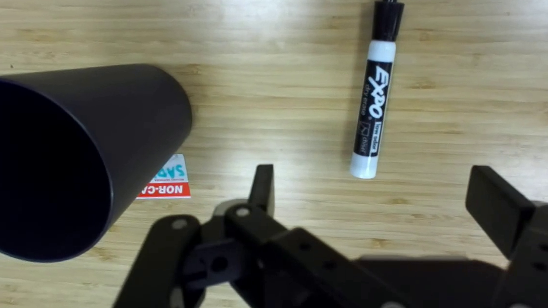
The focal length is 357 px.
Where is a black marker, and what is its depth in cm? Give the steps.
Location: (375, 102)
Opposite edges: (363, 83), (390, 87)
Size in pixels = √((390 - 363)² + (87 - 83)²) = 27 px
Actual size ≈ 1.7 cm
Distance = focal length · actual size / size in pixels = 357 · 1.7 / 27 = 22.5 cm
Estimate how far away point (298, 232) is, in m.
0.10
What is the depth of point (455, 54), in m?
0.24
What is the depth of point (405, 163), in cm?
26.7
